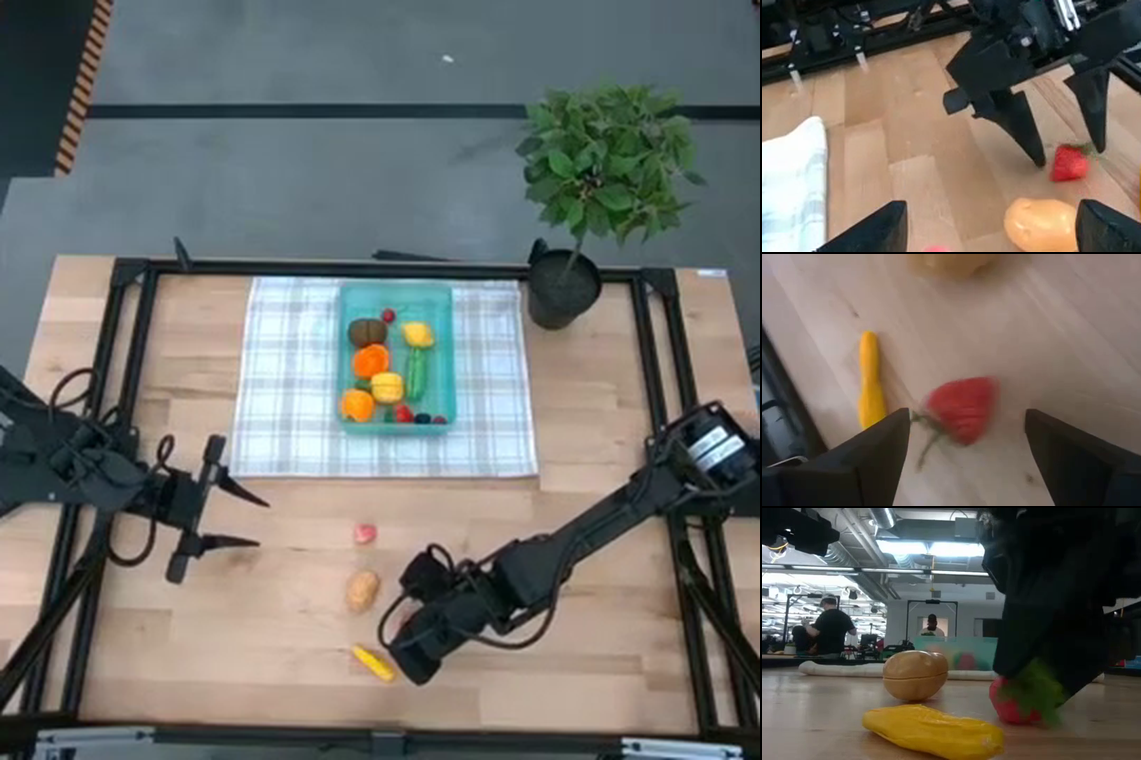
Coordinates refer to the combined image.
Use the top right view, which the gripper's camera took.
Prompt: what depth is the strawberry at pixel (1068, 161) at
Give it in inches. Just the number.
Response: 13.9

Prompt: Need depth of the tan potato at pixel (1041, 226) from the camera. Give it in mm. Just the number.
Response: 286

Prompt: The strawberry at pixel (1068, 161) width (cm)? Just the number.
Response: 3.0

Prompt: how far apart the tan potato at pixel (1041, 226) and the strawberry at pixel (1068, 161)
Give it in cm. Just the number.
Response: 8.8

